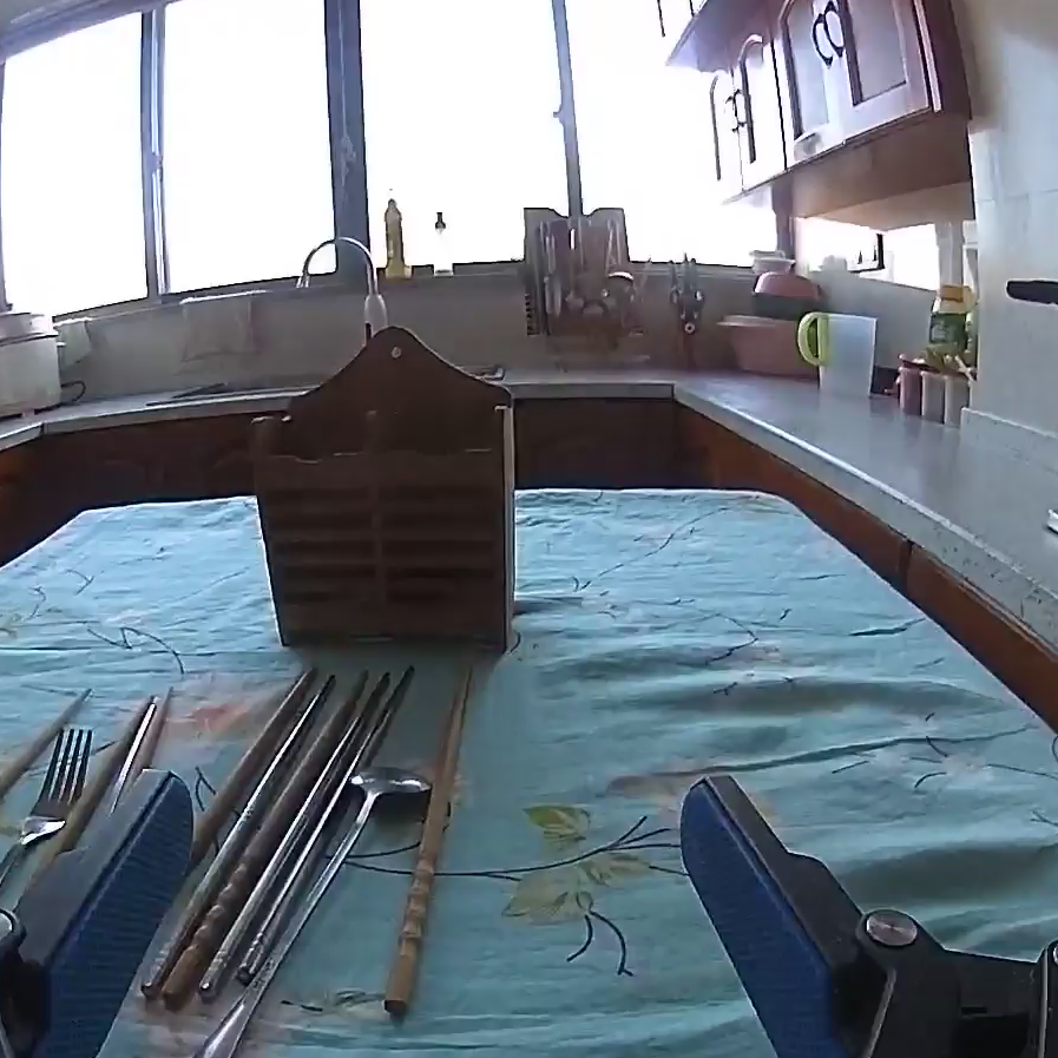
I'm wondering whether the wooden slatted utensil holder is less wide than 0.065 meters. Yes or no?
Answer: No
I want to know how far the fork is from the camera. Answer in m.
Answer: Its depth is about 0.310 meters.
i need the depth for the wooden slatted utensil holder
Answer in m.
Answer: Somewhere near 0.394 meters.
